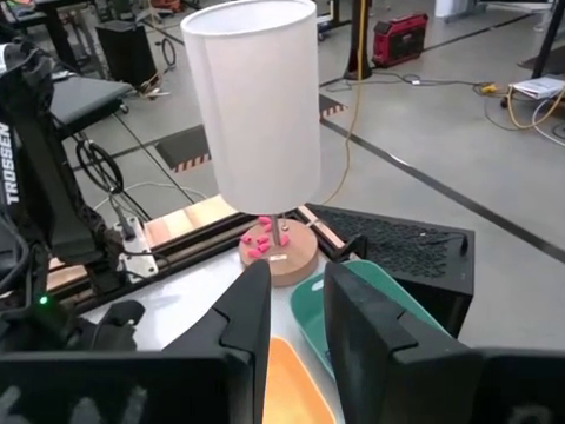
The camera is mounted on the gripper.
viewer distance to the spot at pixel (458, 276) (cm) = 99.5
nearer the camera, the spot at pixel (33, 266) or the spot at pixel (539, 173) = spot at pixel (33, 266)
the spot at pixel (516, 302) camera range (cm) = 162.8
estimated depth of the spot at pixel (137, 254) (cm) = 69.5
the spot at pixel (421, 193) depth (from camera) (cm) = 225.2
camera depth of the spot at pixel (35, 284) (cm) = 39.7
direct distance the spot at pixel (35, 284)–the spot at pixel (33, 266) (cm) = 1.9
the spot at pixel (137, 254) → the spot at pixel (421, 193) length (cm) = 189.9
